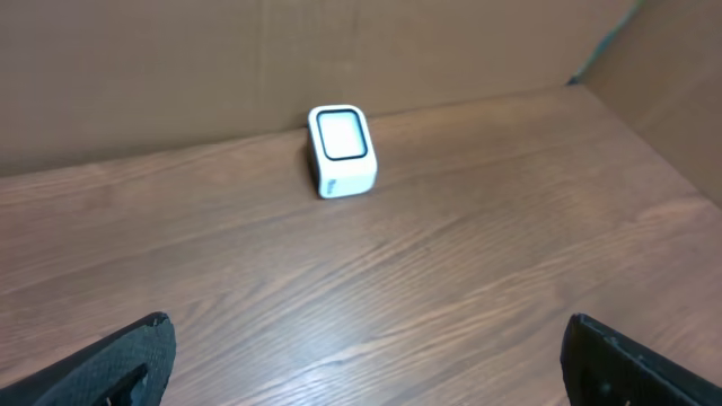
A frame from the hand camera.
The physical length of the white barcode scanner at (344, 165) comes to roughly 141 mm.
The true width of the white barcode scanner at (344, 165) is 95 mm.
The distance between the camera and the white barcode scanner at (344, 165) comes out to 544 mm.
